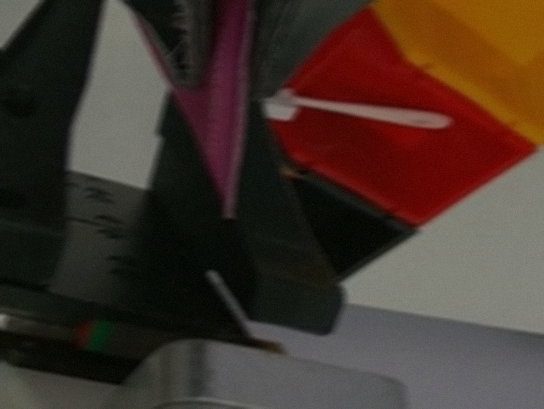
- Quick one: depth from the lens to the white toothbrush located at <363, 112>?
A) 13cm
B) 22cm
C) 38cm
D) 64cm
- D) 64cm
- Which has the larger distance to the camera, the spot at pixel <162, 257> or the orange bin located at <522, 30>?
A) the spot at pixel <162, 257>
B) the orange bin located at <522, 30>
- B) the orange bin located at <522, 30>
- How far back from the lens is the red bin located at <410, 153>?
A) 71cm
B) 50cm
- A) 71cm
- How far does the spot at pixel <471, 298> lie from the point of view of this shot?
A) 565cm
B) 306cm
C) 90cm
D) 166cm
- C) 90cm
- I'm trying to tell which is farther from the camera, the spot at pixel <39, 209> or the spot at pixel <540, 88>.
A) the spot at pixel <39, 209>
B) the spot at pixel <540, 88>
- B) the spot at pixel <540, 88>
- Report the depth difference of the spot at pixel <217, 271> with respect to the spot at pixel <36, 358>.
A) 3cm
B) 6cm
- A) 3cm
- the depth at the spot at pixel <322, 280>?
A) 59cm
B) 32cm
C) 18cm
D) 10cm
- C) 18cm
